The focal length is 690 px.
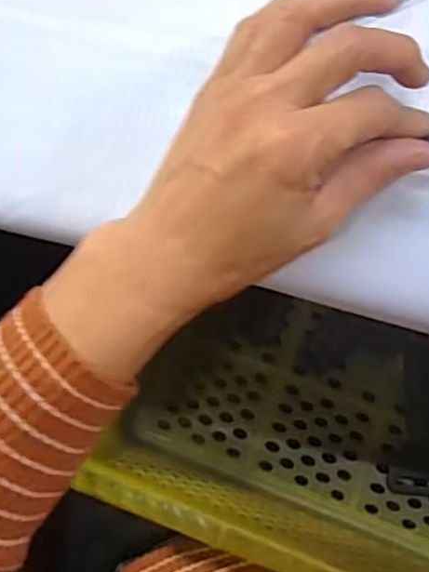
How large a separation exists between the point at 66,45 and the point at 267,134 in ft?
0.427

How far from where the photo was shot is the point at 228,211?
0.235 m

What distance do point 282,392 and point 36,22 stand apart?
0.905 ft

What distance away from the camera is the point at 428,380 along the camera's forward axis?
0.456 meters

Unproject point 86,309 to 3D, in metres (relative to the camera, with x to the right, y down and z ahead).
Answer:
(-0.045, 0.007, 0.263)

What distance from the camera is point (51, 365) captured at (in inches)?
10.28

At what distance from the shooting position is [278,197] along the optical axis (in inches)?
9.15

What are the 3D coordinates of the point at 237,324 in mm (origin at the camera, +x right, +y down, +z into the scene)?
(18, 24, 486)

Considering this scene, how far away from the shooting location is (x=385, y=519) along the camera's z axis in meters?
0.443

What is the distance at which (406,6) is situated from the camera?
0.281m

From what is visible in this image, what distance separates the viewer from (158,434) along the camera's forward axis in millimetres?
468

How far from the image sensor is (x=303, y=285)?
29.5 cm

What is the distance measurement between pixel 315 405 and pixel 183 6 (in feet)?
0.892

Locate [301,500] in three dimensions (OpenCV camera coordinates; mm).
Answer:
(56, 128, 447)

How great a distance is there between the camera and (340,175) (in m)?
0.250

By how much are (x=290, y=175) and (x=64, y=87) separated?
0.131m

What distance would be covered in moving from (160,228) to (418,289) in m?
0.112
